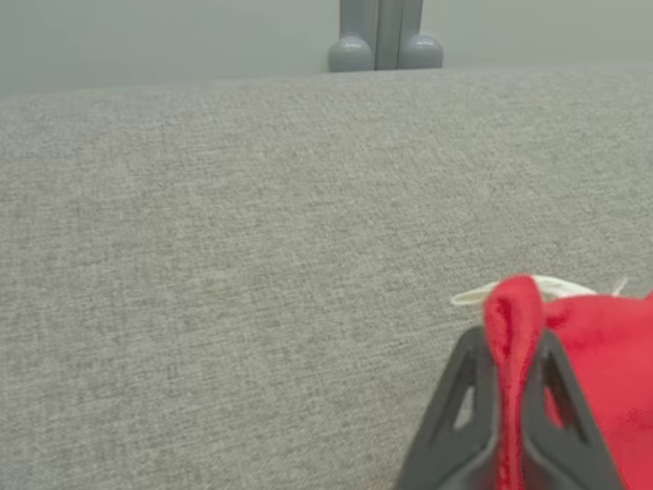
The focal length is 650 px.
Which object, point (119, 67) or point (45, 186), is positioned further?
point (119, 67)

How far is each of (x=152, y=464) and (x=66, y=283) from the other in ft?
0.211

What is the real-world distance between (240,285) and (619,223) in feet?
0.424

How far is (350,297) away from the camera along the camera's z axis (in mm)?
189

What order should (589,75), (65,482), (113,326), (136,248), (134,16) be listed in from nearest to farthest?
(65,482) → (113,326) → (136,248) → (589,75) → (134,16)

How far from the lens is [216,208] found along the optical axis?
220 mm

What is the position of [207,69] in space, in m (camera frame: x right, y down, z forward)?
(-0.094, -0.145, 0.587)

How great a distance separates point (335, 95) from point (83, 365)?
0.510 feet

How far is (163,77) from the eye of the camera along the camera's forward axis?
58.8cm

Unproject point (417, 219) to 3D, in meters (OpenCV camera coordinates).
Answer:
(0.030, -0.009, 0.216)

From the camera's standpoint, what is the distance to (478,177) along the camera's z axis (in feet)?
0.770

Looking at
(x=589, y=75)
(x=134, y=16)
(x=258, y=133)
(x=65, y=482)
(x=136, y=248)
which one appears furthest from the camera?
(x=134, y=16)

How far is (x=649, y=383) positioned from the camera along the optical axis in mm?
135

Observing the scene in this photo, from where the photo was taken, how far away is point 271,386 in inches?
6.59

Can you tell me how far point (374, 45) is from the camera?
0.604 metres

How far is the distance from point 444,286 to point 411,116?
102 millimetres

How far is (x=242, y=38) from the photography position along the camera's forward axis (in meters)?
0.577

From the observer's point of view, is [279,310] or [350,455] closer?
[350,455]

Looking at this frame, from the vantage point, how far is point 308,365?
0.564 ft

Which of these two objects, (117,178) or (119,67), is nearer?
(117,178)

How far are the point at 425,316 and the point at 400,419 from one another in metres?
0.035

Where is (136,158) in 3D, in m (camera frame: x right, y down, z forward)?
(-0.062, -0.028, 0.242)

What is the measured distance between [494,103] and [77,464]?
21.3cm
